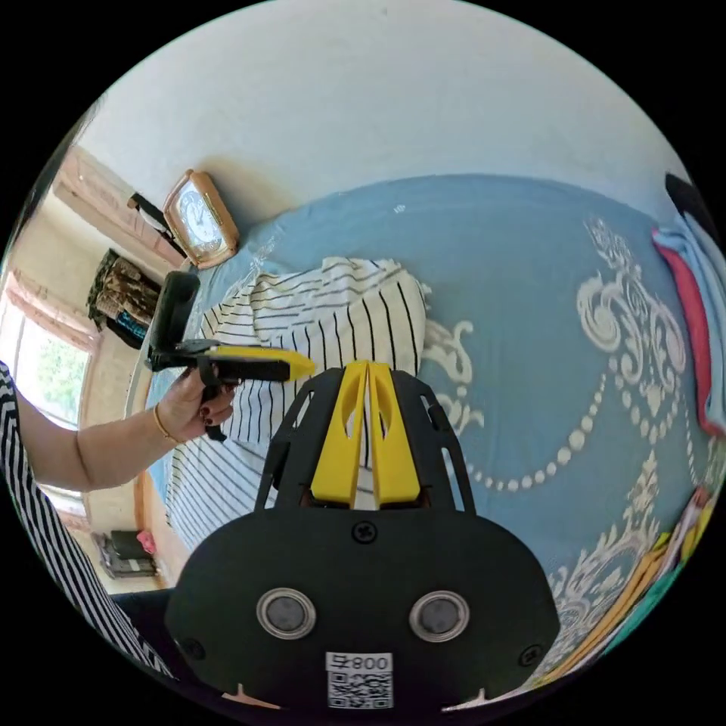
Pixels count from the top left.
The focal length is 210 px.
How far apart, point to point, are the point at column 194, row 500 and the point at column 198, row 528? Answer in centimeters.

~6.2 centimetres

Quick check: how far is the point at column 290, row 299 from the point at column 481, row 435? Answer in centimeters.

~32.0 centimetres

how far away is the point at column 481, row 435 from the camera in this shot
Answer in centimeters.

~17.2 centimetres

